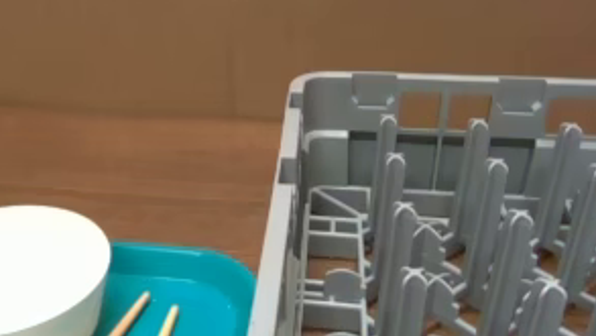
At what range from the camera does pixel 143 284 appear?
39.9cm

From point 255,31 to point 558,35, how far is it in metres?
0.253

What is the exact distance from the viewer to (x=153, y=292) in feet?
1.293

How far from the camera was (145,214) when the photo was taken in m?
0.479

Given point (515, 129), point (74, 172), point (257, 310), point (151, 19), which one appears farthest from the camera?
point (151, 19)

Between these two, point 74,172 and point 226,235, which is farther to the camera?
point 74,172

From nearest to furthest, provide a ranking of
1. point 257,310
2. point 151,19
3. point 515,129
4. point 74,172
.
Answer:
point 257,310 → point 515,129 → point 74,172 → point 151,19

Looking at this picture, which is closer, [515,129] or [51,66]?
[515,129]

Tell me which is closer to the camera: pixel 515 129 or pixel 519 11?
pixel 515 129

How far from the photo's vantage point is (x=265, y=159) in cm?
56.4

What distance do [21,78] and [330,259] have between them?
1.307 ft

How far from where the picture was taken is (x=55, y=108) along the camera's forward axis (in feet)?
2.139

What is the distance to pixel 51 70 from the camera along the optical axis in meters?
0.637

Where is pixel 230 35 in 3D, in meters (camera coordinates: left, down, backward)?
(0.063, -0.121, -0.605)

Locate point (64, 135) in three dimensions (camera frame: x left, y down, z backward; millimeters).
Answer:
(219, -31, -596)

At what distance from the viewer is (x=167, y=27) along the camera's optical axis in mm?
605

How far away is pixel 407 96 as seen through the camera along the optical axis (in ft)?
1.524

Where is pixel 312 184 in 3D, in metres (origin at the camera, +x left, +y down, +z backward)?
(-0.008, 0.012, -0.478)

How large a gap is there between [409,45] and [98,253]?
1.158ft

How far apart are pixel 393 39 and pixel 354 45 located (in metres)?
0.033

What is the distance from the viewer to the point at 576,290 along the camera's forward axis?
395 mm

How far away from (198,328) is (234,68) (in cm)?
31.2

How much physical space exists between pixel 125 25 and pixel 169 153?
138 millimetres
